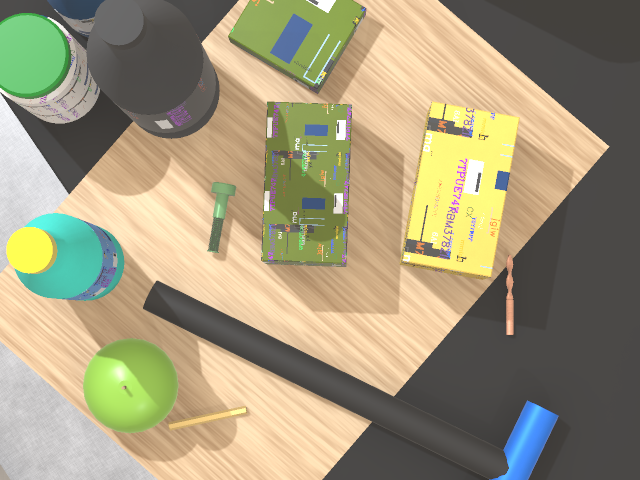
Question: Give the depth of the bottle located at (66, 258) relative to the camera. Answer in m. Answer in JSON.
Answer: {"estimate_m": 1.09}

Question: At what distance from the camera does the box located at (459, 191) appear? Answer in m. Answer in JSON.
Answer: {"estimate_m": 1.19}

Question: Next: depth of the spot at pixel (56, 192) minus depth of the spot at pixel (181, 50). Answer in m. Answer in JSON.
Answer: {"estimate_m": 1.07}

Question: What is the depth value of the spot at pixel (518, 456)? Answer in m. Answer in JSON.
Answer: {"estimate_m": 1.24}

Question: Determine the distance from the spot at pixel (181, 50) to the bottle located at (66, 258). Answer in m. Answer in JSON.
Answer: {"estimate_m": 0.16}

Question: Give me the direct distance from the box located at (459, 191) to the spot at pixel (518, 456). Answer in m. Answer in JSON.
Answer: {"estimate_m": 0.21}

